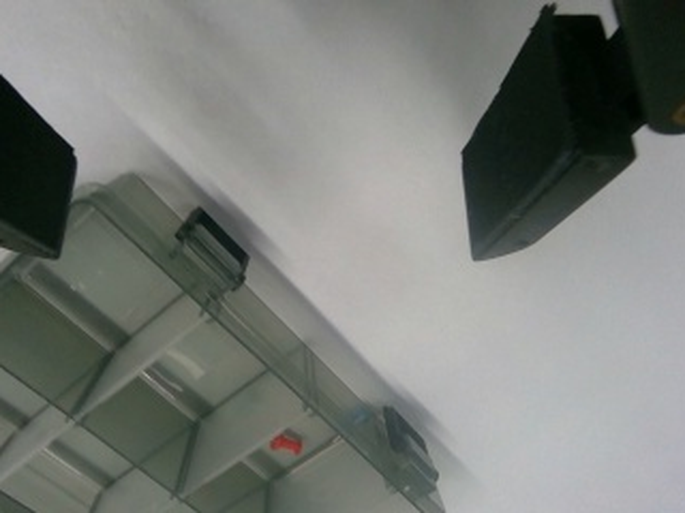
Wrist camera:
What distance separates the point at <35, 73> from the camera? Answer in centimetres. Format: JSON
{"result_cm": 14.6}
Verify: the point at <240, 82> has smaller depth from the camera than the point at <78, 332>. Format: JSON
{"result": true}
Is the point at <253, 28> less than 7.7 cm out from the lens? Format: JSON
{"result": false}
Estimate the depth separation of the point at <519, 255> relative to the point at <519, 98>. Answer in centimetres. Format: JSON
{"result_cm": 11.3}
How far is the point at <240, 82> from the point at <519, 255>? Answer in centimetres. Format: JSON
{"result_cm": 12.3}
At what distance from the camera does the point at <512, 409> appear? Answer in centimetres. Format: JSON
{"result_cm": 21.7}
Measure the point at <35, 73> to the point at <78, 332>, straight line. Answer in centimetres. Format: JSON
{"result_cm": 9.6}
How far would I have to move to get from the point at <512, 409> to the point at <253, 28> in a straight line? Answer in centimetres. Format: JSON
{"result_cm": 19.1}
